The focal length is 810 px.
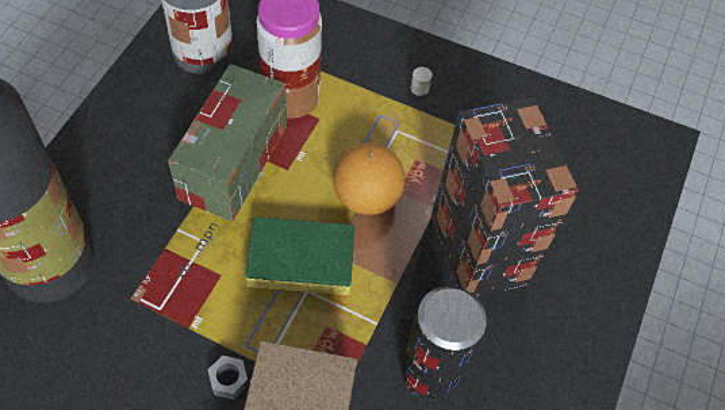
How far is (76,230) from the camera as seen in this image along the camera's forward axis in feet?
2.35

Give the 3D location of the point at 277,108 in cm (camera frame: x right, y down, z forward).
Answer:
(-8.6, -9.8, 81.8)

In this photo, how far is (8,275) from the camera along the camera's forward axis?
27.83 inches

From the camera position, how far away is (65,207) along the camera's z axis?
0.68 meters

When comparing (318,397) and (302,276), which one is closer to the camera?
(318,397)

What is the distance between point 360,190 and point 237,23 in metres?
0.30

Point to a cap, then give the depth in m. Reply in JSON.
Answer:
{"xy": [421, 81], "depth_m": 0.887}

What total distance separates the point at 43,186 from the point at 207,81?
1.003 ft

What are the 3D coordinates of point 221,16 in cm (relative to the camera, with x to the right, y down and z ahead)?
(-15.0, -20.0, 85.1)

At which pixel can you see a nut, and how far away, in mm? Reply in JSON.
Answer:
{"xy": [222, 367], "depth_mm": 722}

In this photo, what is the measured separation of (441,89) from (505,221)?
295 millimetres

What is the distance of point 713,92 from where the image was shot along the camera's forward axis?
2.06 metres

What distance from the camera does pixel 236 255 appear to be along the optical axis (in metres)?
0.79

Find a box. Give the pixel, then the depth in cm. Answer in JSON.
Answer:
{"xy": [229, 142], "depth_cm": 76.9}

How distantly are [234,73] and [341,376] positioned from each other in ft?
1.11

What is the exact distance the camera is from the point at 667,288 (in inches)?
69.81

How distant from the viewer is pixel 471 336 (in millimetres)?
621

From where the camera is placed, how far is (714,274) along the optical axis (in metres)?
1.80
